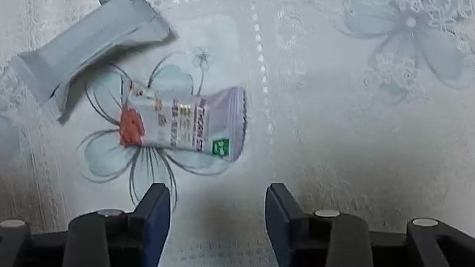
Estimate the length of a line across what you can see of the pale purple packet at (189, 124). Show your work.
Actual span ≈ 6.3 cm
Edge pixels: (119, 124), (246, 124)
Span in the image = 246 − 119 = 127 px
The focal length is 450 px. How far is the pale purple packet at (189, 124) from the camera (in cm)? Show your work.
Distance = focal length × actual span / span in the image = 450 × 6.3 / 127 = 22.3 cm
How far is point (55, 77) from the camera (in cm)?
21.6
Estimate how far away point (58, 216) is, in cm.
23.5
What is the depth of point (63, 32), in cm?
21.5
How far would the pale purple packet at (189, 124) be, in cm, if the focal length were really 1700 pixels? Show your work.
Distance = focal length × actual span / span in the image = 1700 × 6.3 / 127 = 84.3 cm
